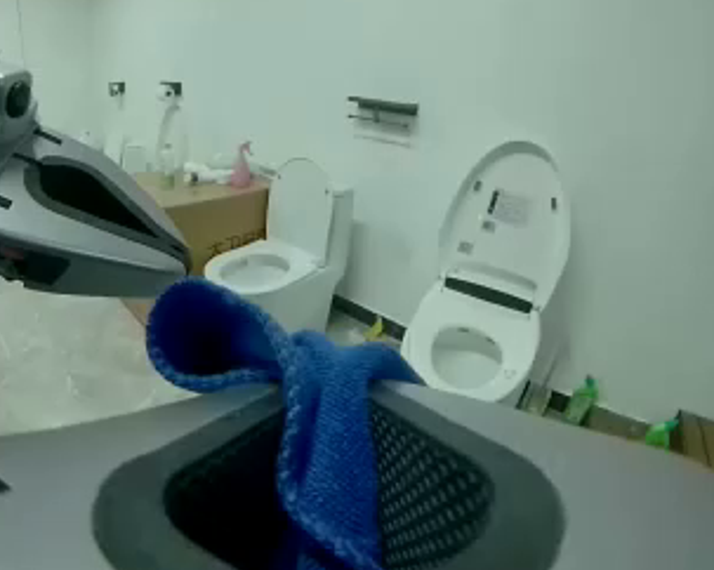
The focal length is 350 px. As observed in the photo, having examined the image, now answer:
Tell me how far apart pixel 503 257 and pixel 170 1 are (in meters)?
2.905

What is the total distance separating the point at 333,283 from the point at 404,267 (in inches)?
13.20

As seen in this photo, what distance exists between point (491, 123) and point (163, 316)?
137.1cm

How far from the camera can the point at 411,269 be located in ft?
5.372

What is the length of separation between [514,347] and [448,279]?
0.332 metres

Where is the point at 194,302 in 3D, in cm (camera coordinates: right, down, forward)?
(-5.3, 0.7, 11.3)

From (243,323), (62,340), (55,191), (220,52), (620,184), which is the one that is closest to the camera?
(243,323)

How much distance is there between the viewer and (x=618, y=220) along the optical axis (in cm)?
108.1

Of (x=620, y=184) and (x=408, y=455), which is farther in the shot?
(x=620, y=184)

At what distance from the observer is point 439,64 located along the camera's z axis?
1.210 m

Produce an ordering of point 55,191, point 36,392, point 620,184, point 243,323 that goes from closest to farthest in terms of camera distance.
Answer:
point 243,323, point 55,191, point 620,184, point 36,392

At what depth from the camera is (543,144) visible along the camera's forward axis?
112.9cm

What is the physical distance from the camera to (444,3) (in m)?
1.095

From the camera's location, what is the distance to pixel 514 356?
3.432 ft

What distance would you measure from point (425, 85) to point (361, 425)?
1.466 m

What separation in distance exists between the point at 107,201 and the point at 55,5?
482.7cm

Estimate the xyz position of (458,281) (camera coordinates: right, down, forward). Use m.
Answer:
(0.361, -0.006, 1.261)

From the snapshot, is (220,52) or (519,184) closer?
(519,184)

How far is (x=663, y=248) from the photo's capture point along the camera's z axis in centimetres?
102.6

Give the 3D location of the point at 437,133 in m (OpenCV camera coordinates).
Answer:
(0.331, -0.604, 1.331)

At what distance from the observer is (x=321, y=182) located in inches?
55.42

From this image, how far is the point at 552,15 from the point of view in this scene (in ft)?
3.023

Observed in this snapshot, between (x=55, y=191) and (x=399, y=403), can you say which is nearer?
(x=399, y=403)
